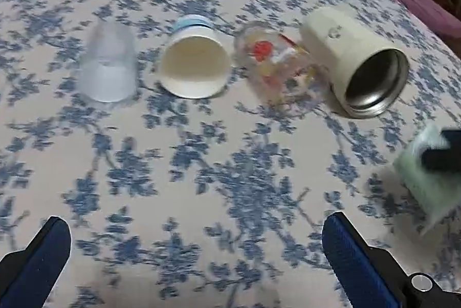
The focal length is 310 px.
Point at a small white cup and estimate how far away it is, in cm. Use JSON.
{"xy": [193, 63], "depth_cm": 30.0}
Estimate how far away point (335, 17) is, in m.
0.34
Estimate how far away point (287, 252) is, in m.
0.22
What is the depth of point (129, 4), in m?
0.46
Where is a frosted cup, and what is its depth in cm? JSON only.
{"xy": [108, 75], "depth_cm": 29.0}
